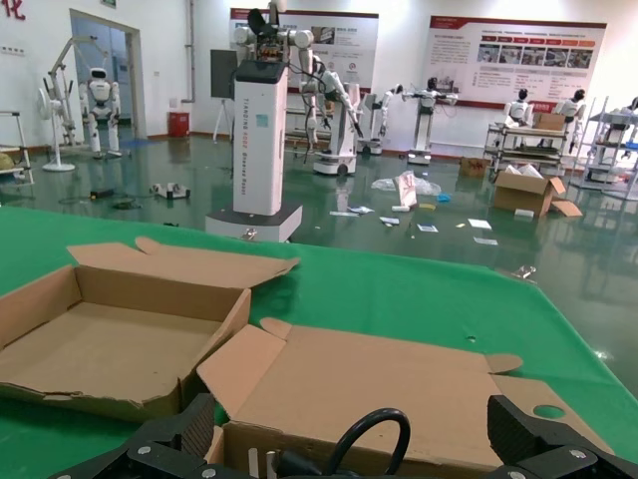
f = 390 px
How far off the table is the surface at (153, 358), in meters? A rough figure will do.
about 0.00 m
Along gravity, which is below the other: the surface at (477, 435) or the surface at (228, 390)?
the surface at (477, 435)
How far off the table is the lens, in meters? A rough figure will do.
about 0.28 m
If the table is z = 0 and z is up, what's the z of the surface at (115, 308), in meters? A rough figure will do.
about 0.00 m
